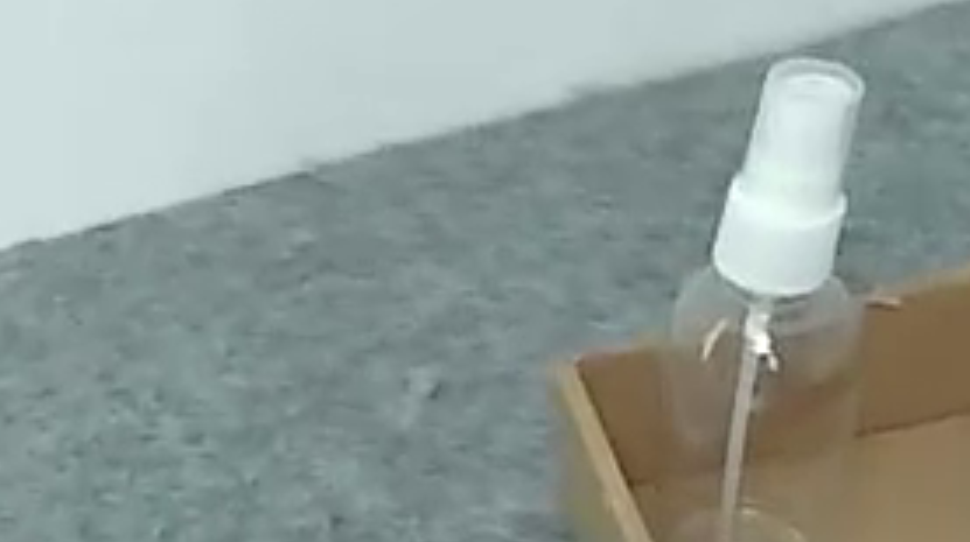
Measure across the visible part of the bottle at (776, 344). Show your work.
Real size ≈ 3.6 cm
Edges: (672, 337), (854, 350)
Size in the image = sqrt((854 - 672)^2 + (350 - 337)^2) = 182 px
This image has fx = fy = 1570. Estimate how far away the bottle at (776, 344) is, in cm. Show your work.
Depth = focal length * real size / size in the image = 1570 * 3.6 / 182 = 31.1 cm
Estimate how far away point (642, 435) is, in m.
0.38
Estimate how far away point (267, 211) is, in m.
0.48
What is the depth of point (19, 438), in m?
0.42
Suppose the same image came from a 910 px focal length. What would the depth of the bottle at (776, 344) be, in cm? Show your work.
Depth = focal length * real size / size in the image = 910 * 3.6 / 182 = 18.0 cm
